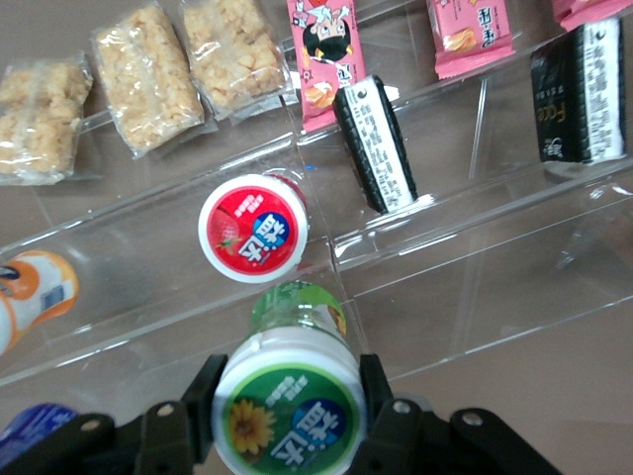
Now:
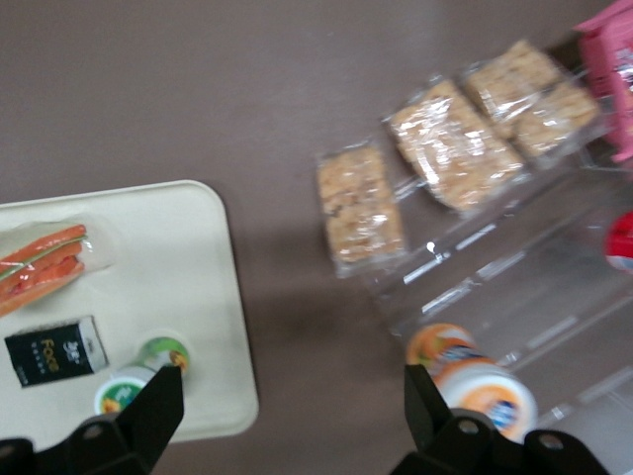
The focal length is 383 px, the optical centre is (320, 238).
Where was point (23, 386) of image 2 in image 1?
out of view
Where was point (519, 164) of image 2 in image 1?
[190, 107]
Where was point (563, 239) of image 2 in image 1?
hidden
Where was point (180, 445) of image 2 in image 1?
out of view
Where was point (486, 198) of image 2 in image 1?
[156, 138]
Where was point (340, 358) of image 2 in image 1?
hidden
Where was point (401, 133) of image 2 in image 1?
[98, 53]
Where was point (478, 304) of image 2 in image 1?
[181, 265]
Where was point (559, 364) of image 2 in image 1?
hidden
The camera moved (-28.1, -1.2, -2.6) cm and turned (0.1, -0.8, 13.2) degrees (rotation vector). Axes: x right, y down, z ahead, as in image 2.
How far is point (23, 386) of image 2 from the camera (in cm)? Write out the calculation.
Same point in image 1: out of view, so can't triangulate
Depth: about 36.2 cm
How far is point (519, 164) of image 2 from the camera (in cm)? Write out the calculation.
Same point in image 1: (190, 107)
Lens distortion: small
Corrected for the turn = (190, 107) rotated by (-0.1, 0.8, -13.2) degrees = (170, 141)
Disparity in x = 170 - 519 = -349 px
Pixels from centre = 170 - 320 = -150 px
Depth = (focal length * move right - pixels from centre * move ahead) / disparity = (383 * (-28.1) - (-150) * (-2.6)) / (-349) = (-10762.3 - 390) / (-349) = -11152.3 / (-349) = 32.0 cm
